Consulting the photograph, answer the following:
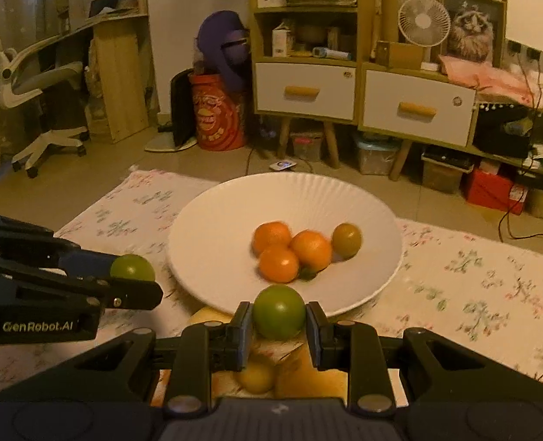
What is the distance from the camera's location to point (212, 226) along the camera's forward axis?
12.60 inches

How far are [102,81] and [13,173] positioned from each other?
31.84 inches

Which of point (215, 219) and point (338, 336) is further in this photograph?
point (215, 219)

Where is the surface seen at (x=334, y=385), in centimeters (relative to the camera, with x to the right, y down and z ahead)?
(3.6, 9.5, 16.7)

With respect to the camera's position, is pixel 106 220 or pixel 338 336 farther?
pixel 106 220

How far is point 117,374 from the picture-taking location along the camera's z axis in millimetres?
59

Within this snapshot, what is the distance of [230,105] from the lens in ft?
4.227

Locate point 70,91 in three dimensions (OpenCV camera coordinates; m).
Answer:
(-1.252, -0.821, 1.613)

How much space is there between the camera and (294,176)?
37.0 centimetres

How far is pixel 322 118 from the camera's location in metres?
1.086

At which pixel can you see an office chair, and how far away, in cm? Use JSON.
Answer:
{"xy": [33, 83], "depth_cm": 120.8}

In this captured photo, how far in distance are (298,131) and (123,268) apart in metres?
1.101

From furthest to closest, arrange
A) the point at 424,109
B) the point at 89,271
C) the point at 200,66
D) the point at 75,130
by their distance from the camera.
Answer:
the point at 75,130 → the point at 200,66 → the point at 424,109 → the point at 89,271

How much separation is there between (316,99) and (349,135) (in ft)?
0.660

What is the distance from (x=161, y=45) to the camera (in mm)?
1493

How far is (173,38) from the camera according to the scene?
1.435 meters

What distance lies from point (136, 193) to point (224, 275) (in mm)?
238

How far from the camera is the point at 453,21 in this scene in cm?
87.4
